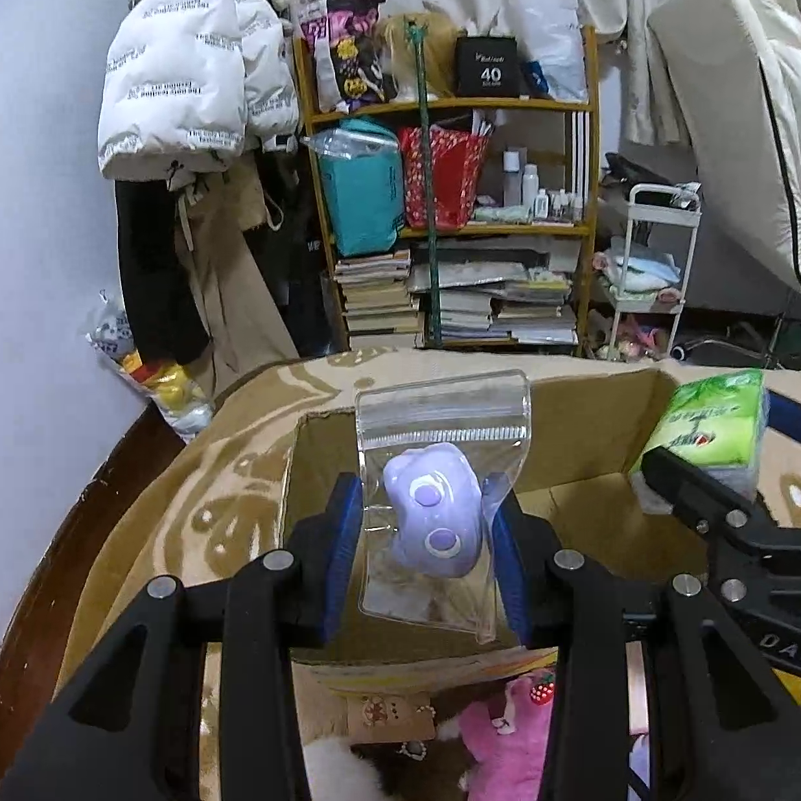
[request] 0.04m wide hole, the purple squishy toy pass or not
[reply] Yep
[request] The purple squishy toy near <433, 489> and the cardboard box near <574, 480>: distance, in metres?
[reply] ~0.234m
